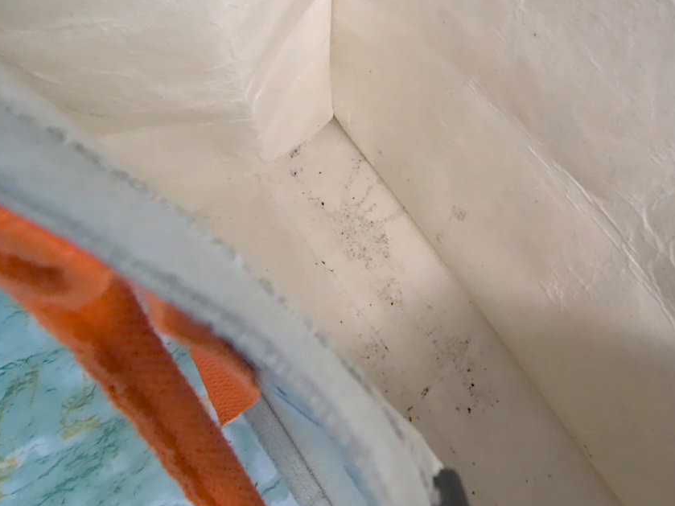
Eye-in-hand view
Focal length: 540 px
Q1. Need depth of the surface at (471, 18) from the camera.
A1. 0.181 m

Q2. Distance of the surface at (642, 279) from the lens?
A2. 0.192 m

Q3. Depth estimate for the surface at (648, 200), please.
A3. 0.170 m

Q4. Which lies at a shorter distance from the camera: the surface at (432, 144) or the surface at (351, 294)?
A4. The surface at (432, 144)

